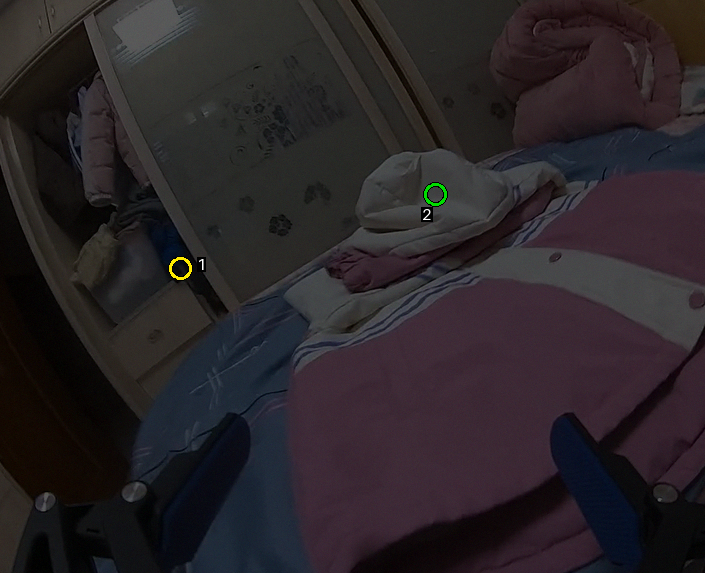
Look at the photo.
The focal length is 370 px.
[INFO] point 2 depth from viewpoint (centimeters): 51
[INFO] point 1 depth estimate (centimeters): 124
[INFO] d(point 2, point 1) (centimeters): 105
